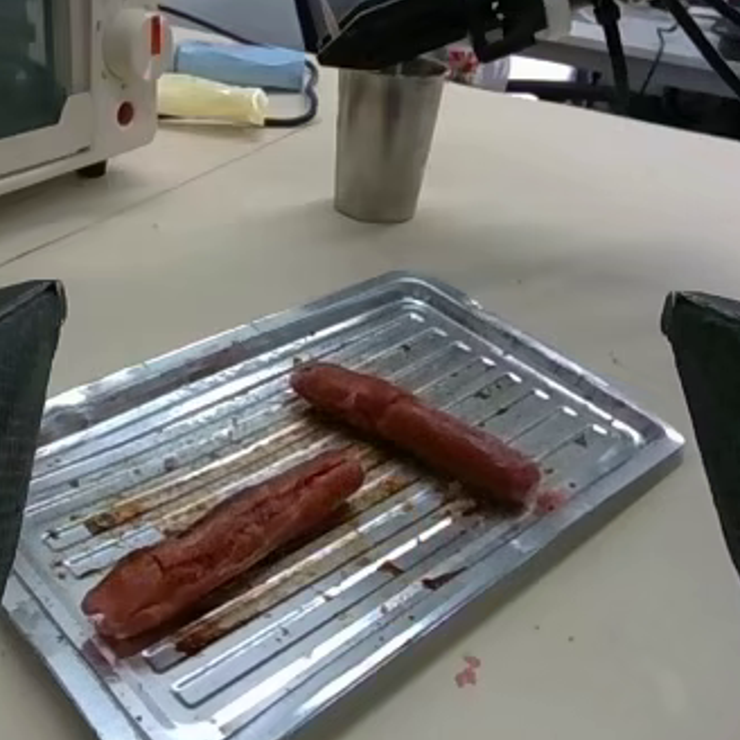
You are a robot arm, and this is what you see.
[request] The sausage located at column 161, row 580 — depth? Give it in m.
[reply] Around 0.221m.
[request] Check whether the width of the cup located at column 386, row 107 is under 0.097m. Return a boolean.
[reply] True
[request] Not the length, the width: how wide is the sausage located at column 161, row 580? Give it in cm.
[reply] Around 1.8cm, I'd say.
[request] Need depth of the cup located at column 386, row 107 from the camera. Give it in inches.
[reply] Depth: 18.7in.
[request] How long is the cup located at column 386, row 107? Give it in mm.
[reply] 86mm end to end.
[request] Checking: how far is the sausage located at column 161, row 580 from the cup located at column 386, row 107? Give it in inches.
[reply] 12.3in
